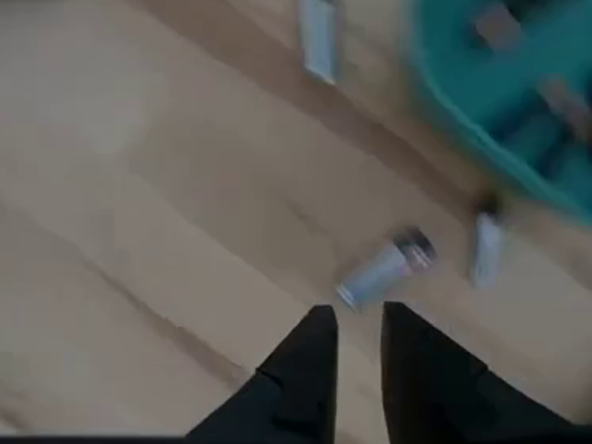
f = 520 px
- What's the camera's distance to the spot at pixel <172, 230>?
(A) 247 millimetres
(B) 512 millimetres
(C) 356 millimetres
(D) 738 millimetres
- A
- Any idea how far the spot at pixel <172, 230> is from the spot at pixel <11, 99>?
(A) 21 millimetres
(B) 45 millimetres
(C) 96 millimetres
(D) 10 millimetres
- C
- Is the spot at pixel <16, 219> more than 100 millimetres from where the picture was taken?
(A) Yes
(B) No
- A
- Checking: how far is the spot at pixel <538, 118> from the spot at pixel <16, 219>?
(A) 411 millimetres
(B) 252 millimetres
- B
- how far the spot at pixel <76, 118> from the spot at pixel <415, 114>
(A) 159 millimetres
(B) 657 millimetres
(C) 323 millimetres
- A
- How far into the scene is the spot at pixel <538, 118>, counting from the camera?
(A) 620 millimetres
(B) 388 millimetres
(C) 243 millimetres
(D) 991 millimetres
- C
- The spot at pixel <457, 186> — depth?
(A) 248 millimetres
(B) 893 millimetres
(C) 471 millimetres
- A
